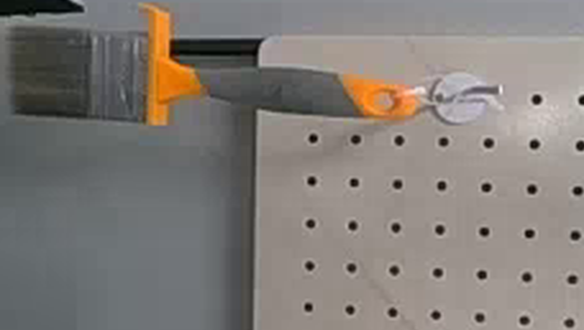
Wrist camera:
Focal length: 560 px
<question>What's the camera's distance to the spot at pixel <303, 134>?
A. 75.7 cm B. 37.9 cm</question>
<answer>B. 37.9 cm</answer>
<question>how far away is the spot at pixel <541, 154> from the camera in this shot
A. 34.7 cm B. 86.2 cm C. 22.1 cm D. 54.7 cm</question>
<answer>A. 34.7 cm</answer>
<question>From the camera, how far is the spot at pixel <272, 167>?
A. 112.4 cm B. 65.7 cm C. 38.4 cm</question>
<answer>C. 38.4 cm</answer>
<question>Let me know the depth of the spot at pixel <254, 249>.
A. 59.9 cm B. 38.8 cm C. 16.3 cm D. 25.1 cm</question>
<answer>B. 38.8 cm</answer>
<question>How far does the camera sit from the spot at pixel <441, 193>?
A. 3.5 cm B. 36.1 cm C. 7.6 cm D. 16.6 cm</question>
<answer>B. 36.1 cm</answer>
<question>Compute the norm of the vector from the spot at pixel <441, 193> to the spot at pixel <254, 249>.
A. 13.4 cm B. 20.3 cm</question>
<answer>A. 13.4 cm</answer>
<question>What's the as-the-crow-flies distance from the spot at pixel <541, 154> to the spot at pixel <511, 323>?
A. 11.3 cm B. 5.5 cm C. 2.7 cm</question>
<answer>A. 11.3 cm</answer>
